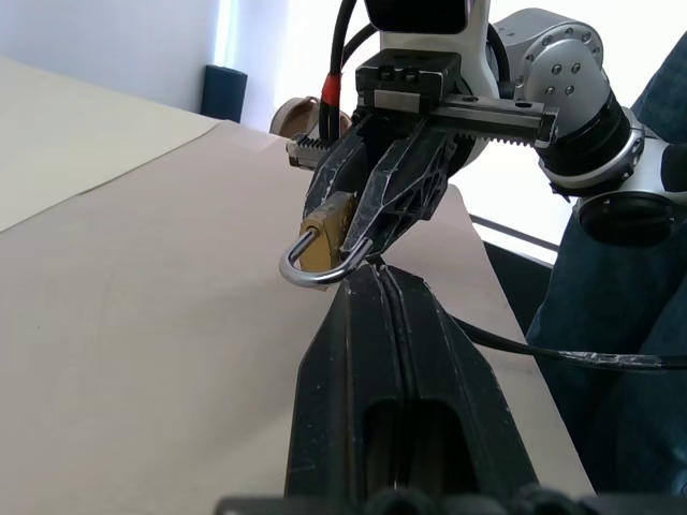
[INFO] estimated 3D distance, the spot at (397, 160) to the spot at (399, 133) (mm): 35
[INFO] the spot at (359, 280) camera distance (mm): 83
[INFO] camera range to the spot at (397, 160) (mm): 144
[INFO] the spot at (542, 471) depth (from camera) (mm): 219
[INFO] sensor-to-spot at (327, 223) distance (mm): 119
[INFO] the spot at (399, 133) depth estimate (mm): 174
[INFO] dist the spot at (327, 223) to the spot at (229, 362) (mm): 142
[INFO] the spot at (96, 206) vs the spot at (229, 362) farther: spot at (96, 206)
